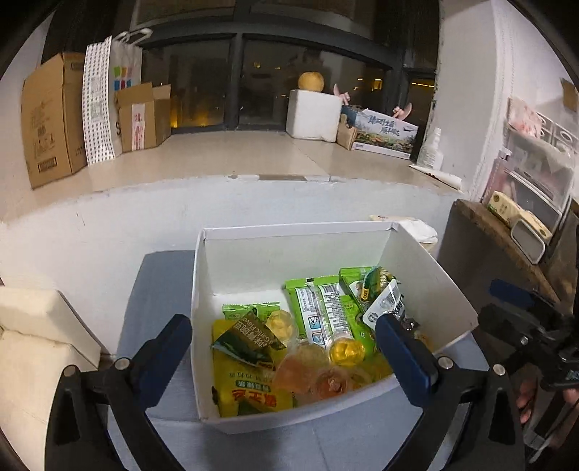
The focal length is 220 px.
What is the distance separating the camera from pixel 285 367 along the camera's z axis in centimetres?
19.0

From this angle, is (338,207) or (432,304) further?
(338,207)

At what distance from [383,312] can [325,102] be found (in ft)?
2.213

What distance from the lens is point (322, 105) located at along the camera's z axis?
2.036 feet

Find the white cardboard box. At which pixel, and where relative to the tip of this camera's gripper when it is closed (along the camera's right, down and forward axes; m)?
(232, 250), offset (-0.066, -0.035, 0.139)

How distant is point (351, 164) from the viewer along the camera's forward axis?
517mm

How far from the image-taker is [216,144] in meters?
0.556

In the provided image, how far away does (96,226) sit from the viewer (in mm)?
329

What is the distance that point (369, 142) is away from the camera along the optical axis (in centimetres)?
67.5

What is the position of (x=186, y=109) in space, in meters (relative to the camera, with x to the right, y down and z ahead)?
(-0.381, -0.545, 0.672)

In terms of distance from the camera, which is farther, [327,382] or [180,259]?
[180,259]

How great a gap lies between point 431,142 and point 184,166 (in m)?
0.797

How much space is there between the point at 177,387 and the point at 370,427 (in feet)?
0.746

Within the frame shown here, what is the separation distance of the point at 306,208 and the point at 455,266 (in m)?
0.828

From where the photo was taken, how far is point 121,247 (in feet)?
1.232

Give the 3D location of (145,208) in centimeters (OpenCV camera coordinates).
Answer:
(-25.8, -7.8, 34.6)

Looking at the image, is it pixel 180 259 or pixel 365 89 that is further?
pixel 365 89

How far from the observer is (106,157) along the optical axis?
1.473 ft
